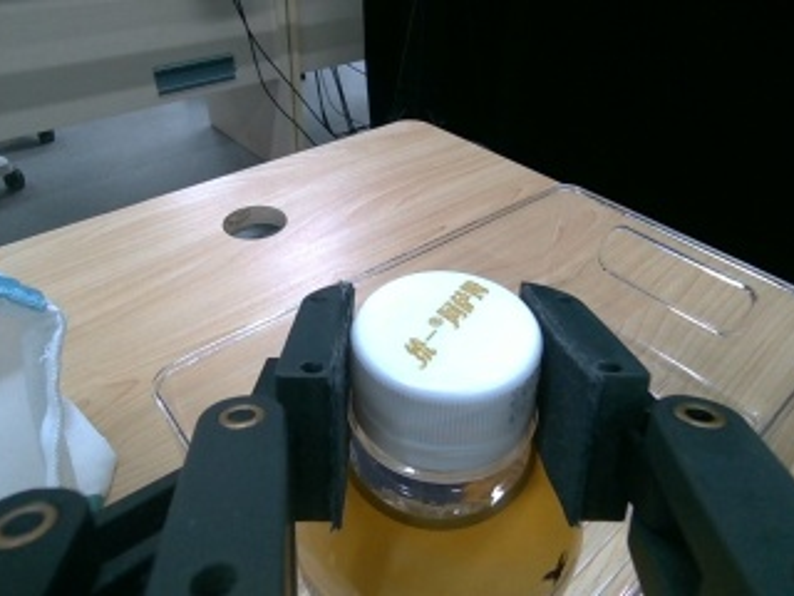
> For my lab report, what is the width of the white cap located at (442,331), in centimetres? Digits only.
2.9
